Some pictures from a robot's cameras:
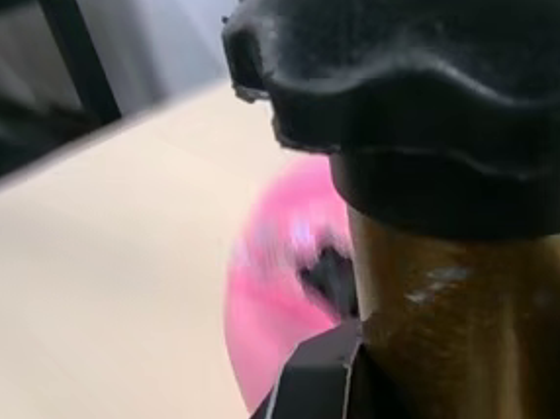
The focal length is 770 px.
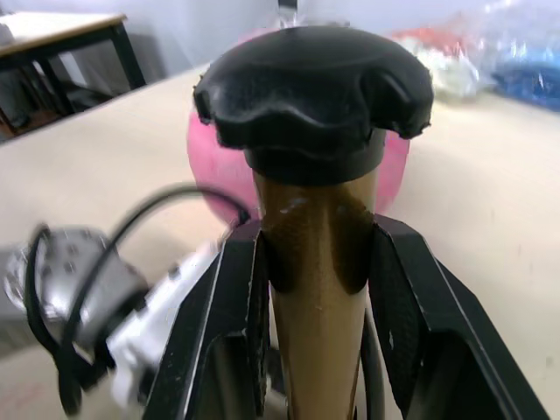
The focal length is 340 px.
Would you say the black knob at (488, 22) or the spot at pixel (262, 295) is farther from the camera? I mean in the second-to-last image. The spot at pixel (262, 295).
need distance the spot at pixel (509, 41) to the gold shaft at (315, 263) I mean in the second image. 51.9 centimeters.
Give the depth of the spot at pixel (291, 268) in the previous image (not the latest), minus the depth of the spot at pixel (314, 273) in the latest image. 19.0 centimeters.
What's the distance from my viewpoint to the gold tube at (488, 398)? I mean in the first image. 7.5 centimeters.
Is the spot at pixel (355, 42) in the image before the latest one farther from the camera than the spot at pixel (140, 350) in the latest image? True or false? False.
